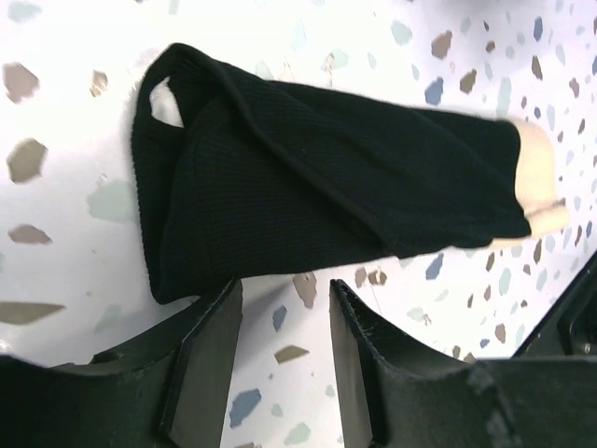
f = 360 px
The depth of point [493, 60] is 23.1 centimeters.
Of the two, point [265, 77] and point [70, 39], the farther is point [265, 77].
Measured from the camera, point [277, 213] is 15.2 centimeters away.
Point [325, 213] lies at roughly 16.6 centimeters from the camera.
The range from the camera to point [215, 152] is 13.7 centimeters.
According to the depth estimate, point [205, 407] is 9.2 centimeters from the camera.
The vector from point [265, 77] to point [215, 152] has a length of 3.9 centimeters.
